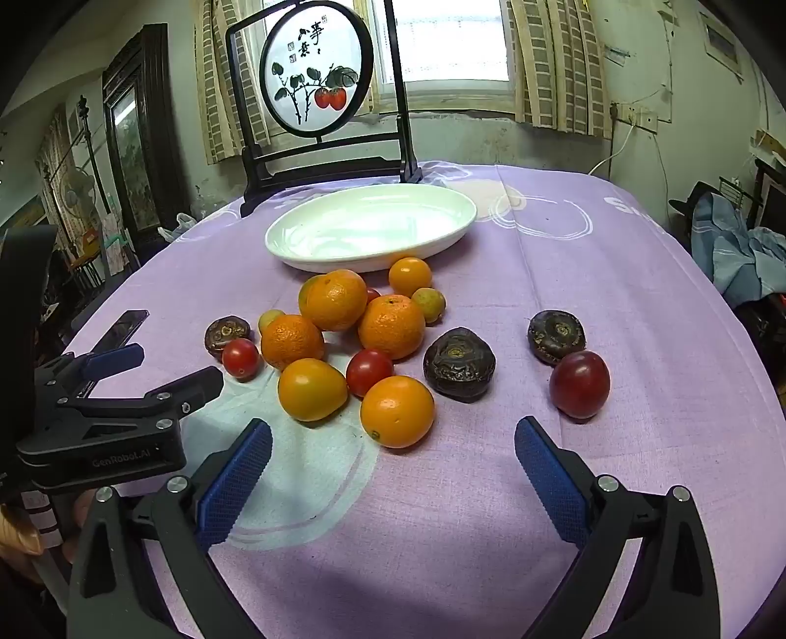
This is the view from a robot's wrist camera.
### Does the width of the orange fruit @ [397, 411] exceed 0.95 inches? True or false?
true

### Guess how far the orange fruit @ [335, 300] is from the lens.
I'd say 7.4 inches.

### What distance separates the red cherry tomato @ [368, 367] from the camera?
The depth is 7.0 inches.

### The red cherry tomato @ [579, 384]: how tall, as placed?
It stands 1.2 inches high.

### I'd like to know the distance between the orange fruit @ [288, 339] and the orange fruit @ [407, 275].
About 4.4 inches.

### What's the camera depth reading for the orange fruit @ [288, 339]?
7.4 inches, roughly.

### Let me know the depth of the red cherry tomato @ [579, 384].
The red cherry tomato @ [579, 384] sits about 5.6 inches away.

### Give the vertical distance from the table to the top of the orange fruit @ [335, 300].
Its top is 2.1 inches up.

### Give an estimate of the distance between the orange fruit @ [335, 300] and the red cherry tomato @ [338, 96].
That's roughly 17.8 inches.

